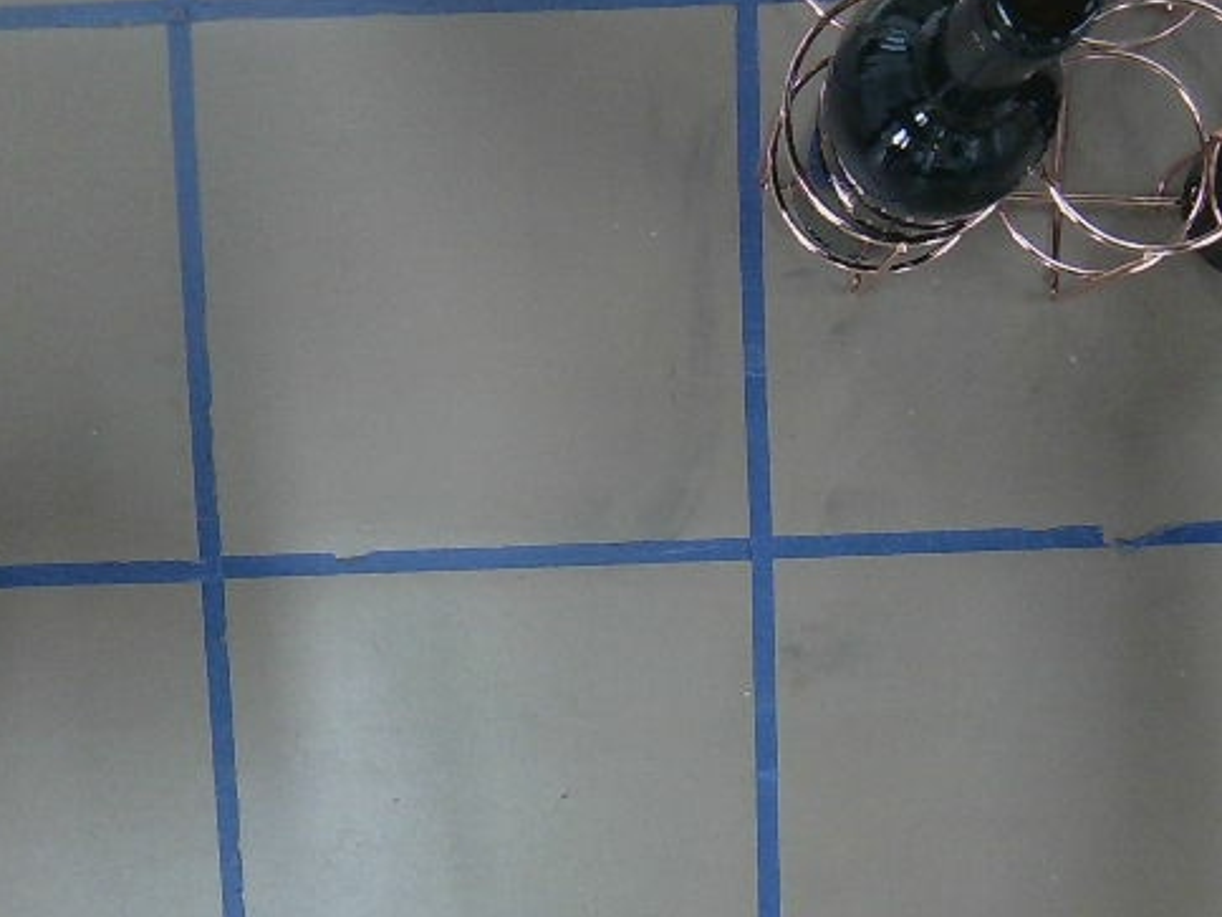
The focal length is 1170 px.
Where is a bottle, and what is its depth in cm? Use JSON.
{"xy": [937, 114], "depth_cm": 33.1}
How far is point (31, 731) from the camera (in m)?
0.52
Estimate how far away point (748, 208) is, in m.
0.51
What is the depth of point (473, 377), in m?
0.51
